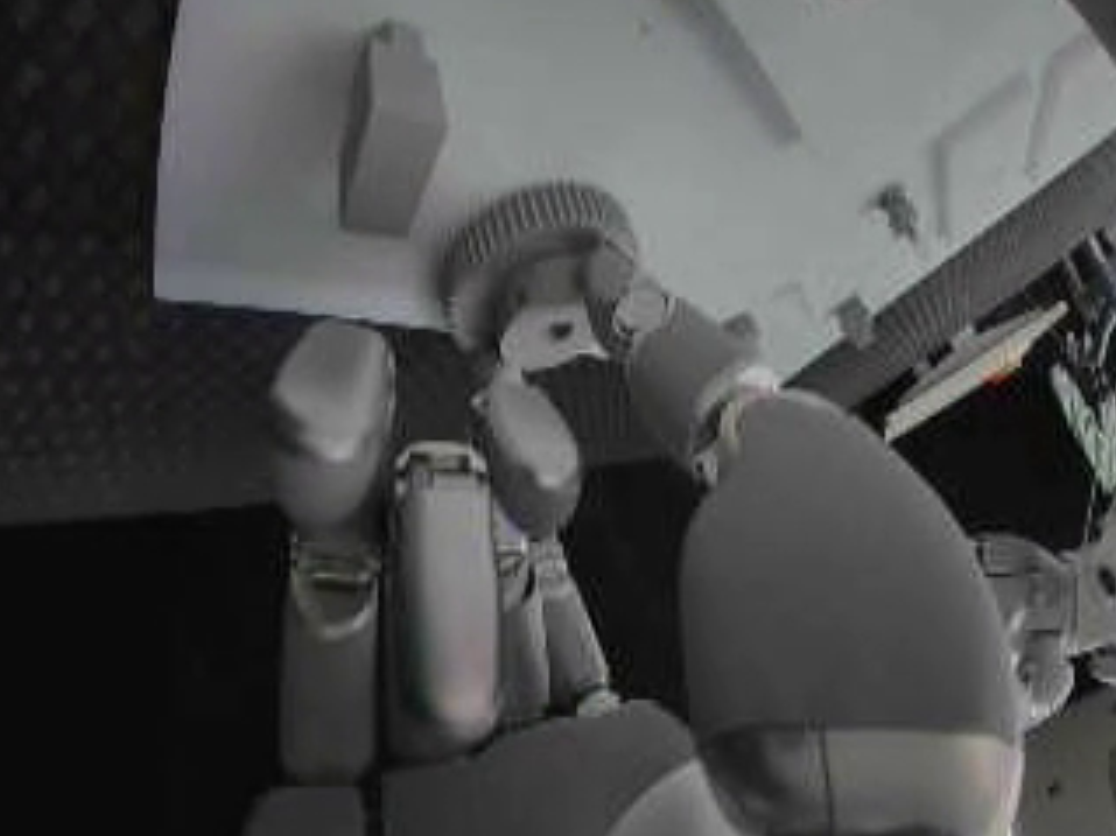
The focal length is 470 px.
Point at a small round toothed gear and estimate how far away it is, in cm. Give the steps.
Location: (554, 218)
Endpoints: (446, 304), (615, 197)
Span in the image = sqrt((615 - 446)**2 + (304 - 197)**2) = 200 px
True span ~ 5.1 cm
Distance = focal length * true span / span in the image = 470 * 5.1 / 200 = 12.0 cm
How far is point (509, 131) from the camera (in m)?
0.096
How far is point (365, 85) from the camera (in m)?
0.060
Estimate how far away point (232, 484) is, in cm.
16.1
